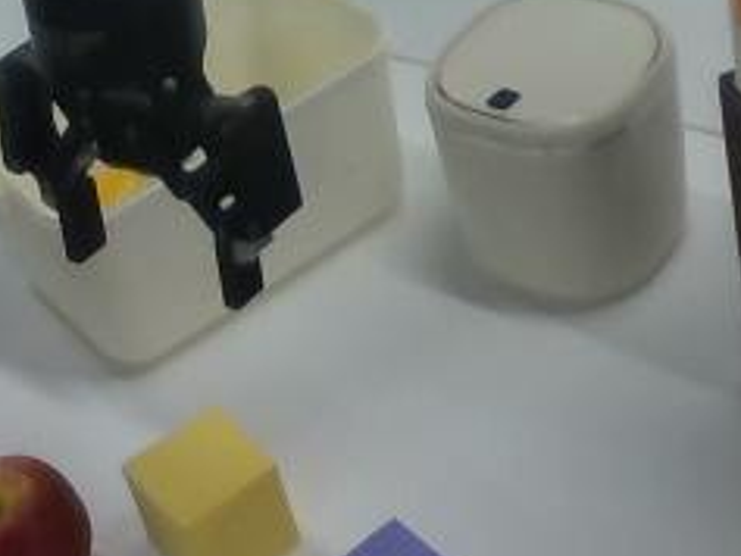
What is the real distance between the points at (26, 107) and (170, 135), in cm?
8.8
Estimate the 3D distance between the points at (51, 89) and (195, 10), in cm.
8.5
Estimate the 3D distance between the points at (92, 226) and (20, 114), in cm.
6.9
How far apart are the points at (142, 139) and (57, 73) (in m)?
0.046
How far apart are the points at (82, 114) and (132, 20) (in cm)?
6.7
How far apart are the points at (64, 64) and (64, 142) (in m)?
0.067
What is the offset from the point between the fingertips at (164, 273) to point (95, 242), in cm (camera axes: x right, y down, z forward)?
-3.4, -1.1, 2.5
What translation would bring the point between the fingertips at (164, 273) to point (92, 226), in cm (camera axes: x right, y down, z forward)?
-3.5, -1.9, 2.2
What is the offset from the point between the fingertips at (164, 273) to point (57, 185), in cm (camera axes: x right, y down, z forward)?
-4.8, -4.0, -0.2
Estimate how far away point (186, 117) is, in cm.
79.3
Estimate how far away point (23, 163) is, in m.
0.868
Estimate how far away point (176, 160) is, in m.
0.804
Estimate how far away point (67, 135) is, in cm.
83.3
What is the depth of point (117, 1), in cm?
76.3
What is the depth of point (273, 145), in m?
0.793
